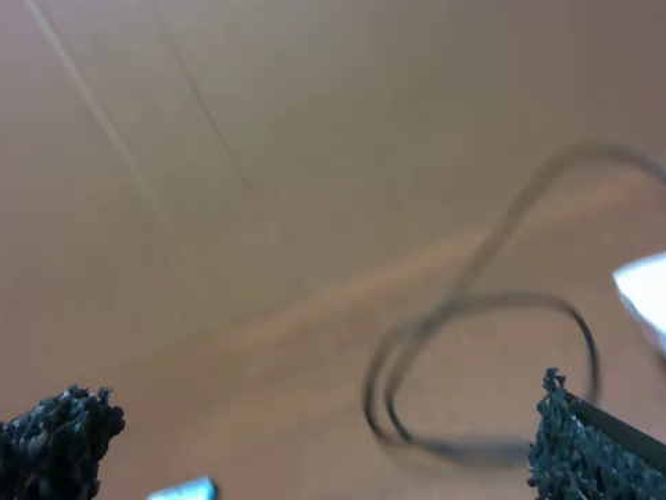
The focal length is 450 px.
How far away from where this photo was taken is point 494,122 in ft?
1.86

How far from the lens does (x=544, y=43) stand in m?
0.53

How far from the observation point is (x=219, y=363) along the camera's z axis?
609mm

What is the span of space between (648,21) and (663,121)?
11.9 centimetres

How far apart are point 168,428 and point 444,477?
0.35m

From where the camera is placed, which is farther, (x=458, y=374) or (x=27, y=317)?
(x=27, y=317)

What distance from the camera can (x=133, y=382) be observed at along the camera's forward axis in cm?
68.7

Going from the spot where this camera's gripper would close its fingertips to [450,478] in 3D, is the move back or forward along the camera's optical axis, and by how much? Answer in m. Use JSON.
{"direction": "forward", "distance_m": 0.209}

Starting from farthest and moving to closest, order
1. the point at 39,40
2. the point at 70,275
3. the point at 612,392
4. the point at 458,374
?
the point at 70,275 → the point at 39,40 → the point at 458,374 → the point at 612,392

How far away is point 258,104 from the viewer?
0.58 meters

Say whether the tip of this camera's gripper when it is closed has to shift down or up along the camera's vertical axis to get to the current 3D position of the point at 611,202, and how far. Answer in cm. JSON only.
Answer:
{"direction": "up", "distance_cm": 8.9}

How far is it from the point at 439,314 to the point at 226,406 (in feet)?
0.84

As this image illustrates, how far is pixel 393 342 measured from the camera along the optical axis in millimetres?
469

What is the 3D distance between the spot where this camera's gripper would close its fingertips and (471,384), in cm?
30.6

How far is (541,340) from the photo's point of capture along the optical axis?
1.231 ft

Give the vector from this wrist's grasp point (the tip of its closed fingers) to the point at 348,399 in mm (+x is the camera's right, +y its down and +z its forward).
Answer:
(17, 105, 327)

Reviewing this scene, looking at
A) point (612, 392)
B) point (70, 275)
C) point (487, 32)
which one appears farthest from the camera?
point (70, 275)

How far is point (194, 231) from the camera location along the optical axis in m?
0.66

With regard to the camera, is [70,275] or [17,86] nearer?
[17,86]

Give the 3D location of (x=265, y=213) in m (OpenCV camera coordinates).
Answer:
(-0.095, -0.052, 0.636)

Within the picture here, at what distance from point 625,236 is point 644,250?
0.03 m

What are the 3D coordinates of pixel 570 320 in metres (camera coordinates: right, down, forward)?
(0.201, 0.059, 0.381)

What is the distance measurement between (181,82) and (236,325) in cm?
35.6

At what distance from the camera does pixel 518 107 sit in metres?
0.56

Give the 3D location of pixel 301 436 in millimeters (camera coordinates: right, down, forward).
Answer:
(-28, 169, 406)

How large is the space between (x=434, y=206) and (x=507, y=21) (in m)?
0.23

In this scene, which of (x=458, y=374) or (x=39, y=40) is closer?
(x=458, y=374)
